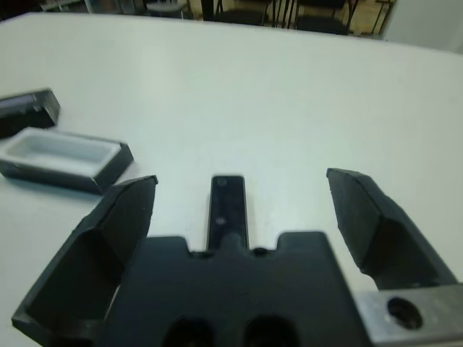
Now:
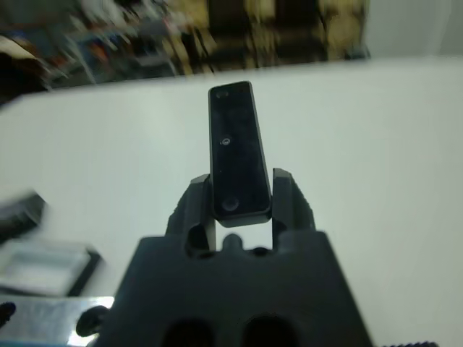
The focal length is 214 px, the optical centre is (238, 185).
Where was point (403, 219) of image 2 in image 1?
[433, 151]
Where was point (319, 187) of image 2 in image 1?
[353, 115]
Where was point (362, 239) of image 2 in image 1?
[395, 161]
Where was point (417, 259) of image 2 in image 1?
[445, 183]
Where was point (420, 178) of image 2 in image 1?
[448, 122]
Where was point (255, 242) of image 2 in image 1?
[289, 153]
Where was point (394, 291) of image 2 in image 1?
[425, 204]
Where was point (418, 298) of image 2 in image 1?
[447, 211]
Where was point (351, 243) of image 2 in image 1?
[385, 164]
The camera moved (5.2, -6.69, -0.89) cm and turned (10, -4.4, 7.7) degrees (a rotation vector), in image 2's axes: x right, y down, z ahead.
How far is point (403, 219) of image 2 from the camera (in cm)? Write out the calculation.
In image 1: (433, 151)
Lens distortion: small
With the camera's turn undone = (433, 151) rotated by (-10, 4.4, -7.7) degrees = (456, 159)
Parallax in y = 159 - 219 = -60 px
Pixels from centre = 159 - 185 = -26 px
Depth = (focal length * move down - pixels from centre * move ahead) / parallax = (214 * (-6.69) - (-26) * (-0.89)) / (-60) = (-1431.66 - 23.14) / (-60) = -1454.8 / (-60) = 24.2 cm
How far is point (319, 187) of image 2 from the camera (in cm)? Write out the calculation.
In image 1: (353, 115)
Lens distortion: small
With the camera's turn undone = (353, 115) rotated by (-10, 4.4, -7.7) degrees = (361, 137)
Parallax in y = 137 - 187 = -50 px
Pixels from centre = 137 - 185 = -48 px
Depth = (focal length * move down - pixels from centre * move ahead) / parallax = (214 * (-6.69) - (-48) * (-0.89)) / (-50) = (-1431.66 - 42.72) / (-50) = -1474.38 / (-50) = 29.5 cm
